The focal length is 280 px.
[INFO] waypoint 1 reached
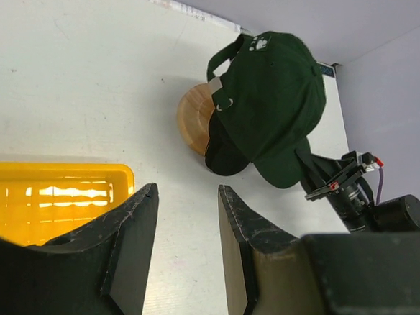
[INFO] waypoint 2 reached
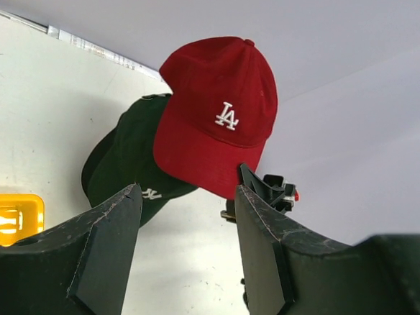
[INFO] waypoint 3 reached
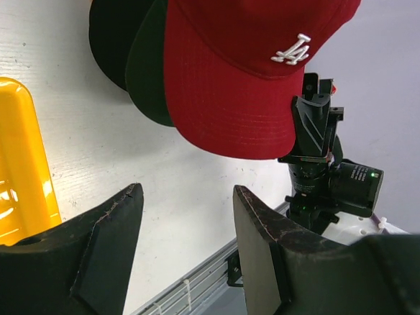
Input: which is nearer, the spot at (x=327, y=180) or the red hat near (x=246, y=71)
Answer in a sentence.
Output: The red hat near (x=246, y=71) sits closer.
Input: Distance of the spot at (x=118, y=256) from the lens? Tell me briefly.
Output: Depth: 10.2 centimeters.
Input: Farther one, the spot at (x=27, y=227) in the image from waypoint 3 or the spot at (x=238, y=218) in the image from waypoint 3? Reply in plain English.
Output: The spot at (x=27, y=227) in the image from waypoint 3, by depth.
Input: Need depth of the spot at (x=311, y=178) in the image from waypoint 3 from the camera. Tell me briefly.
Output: Roughly 40.1 centimeters.
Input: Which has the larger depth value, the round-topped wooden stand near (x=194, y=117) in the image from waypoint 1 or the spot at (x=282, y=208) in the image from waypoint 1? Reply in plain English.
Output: Looks like the spot at (x=282, y=208) in the image from waypoint 1.
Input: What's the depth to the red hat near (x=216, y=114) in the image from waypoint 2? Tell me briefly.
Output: 38.2 centimeters from the camera.
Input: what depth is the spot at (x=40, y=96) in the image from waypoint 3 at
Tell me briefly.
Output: 28.9 centimeters, roughly.
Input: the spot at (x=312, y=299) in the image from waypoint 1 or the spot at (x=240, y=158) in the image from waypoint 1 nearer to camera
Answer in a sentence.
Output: The closer one is the spot at (x=312, y=299) in the image from waypoint 1.
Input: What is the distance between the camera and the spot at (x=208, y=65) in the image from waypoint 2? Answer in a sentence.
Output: I'd estimate 38.2 centimeters.
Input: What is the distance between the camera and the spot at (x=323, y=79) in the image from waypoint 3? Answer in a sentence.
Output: The camera is 41.2 centimeters from the spot at (x=323, y=79) in the image from waypoint 3.
